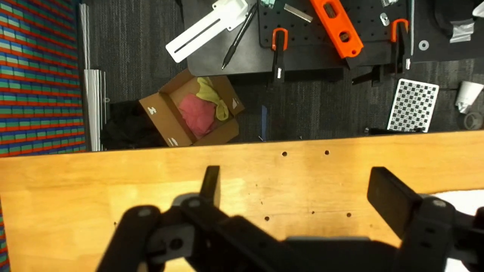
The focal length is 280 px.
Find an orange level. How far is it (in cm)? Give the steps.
Position in the image: (345, 39)
Edge pixels: (326, 31), (349, 19)
Size in pixels = √((349 − 326)² + (31 − 19)²) = 26 px
Actual size ≈ 4.7 cm
Distance from the camera = focal length × actual size / size in pixels = 280 × 4.7 / 26 = 50.6 cm
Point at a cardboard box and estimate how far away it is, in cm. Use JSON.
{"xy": [160, 104], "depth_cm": 125.9}
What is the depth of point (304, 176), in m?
0.536
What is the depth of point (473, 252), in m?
0.112
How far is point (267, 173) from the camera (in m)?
0.538
